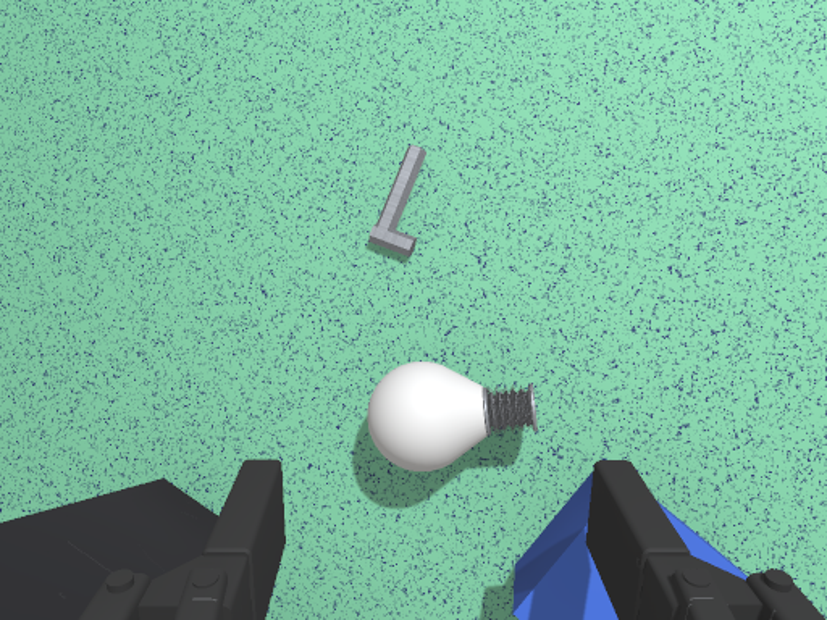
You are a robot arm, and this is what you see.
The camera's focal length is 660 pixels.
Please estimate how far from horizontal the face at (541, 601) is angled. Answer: 0 deg
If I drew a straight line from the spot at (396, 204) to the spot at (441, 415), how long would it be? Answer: 8.6 cm
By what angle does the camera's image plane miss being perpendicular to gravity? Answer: 11 deg
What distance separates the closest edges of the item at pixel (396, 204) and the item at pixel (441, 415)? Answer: 4.3 cm
